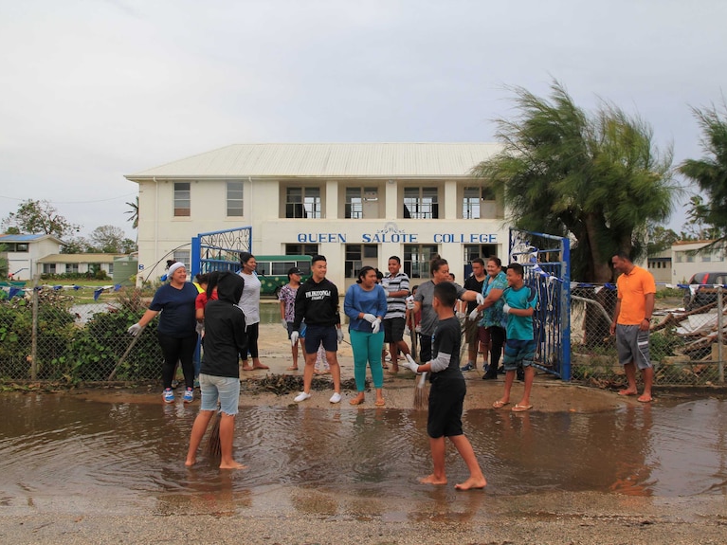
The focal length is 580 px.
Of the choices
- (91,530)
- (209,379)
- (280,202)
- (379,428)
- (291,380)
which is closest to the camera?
(91,530)

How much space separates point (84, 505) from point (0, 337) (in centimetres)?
486

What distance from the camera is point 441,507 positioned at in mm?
3975

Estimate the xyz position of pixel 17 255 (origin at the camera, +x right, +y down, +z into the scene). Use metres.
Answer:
(-31.83, -1.57, 54.13)

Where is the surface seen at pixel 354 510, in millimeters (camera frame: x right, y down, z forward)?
(-58, 1612, 3949)

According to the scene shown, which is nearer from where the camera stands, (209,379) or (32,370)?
(209,379)

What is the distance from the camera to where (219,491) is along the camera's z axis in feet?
14.2

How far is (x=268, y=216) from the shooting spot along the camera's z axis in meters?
29.9

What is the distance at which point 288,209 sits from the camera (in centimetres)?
3113

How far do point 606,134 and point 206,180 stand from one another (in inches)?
925

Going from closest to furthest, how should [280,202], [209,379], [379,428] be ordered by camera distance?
1. [209,379]
2. [379,428]
3. [280,202]

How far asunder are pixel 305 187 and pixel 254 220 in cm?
329

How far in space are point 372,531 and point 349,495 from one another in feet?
2.12

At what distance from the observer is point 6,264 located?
1874 cm

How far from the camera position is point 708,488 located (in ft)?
14.2

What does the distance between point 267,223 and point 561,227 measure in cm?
2096

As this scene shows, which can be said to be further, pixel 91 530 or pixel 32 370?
pixel 32 370

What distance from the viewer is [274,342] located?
12320mm

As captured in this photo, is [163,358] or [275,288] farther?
[275,288]

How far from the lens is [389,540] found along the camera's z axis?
137 inches

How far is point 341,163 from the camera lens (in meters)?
30.3

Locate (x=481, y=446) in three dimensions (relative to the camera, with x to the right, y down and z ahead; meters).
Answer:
(1.09, 1.62, 5.39)

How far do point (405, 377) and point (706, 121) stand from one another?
6720 millimetres
